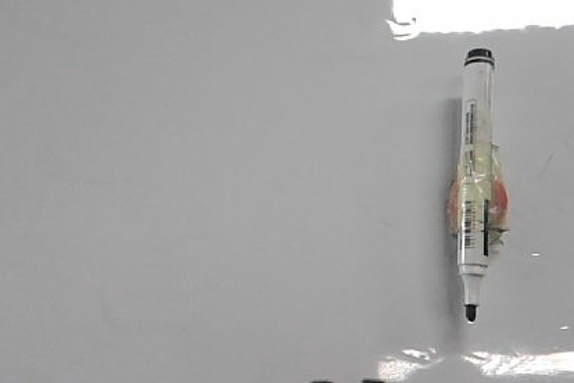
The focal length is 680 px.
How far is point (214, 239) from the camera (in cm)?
34.9
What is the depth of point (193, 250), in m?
0.348
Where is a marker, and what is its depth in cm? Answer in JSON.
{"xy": [481, 197], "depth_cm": 33.1}
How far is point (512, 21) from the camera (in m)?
0.383
